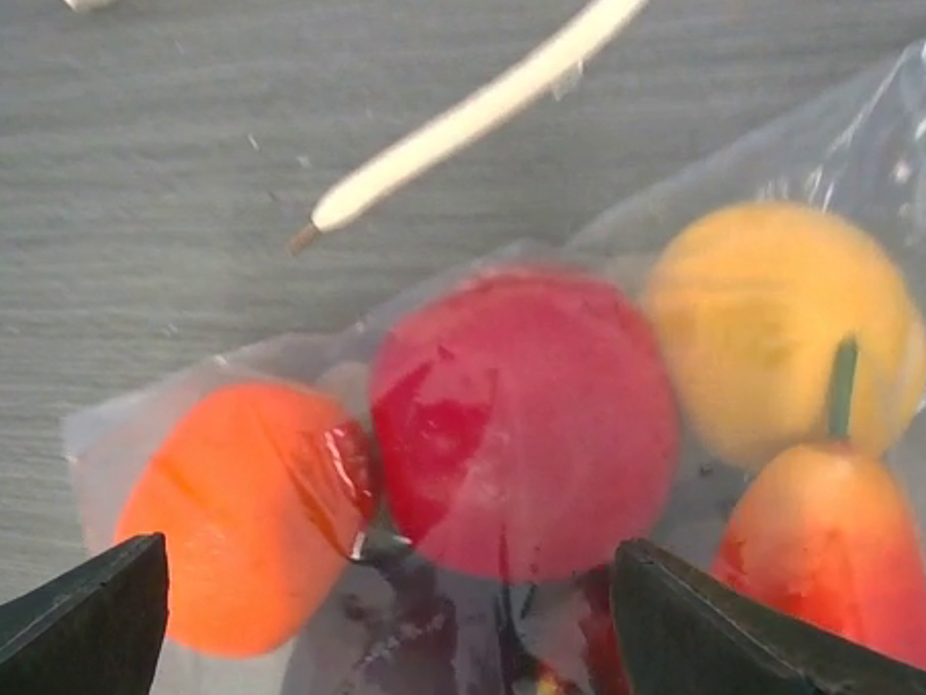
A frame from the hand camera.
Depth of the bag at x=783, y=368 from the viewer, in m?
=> 0.166 meters
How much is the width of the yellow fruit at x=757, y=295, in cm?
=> 5.0 centimeters
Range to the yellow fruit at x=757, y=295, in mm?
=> 169 millimeters
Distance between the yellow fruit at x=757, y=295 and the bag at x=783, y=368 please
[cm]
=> 1.7 centimeters
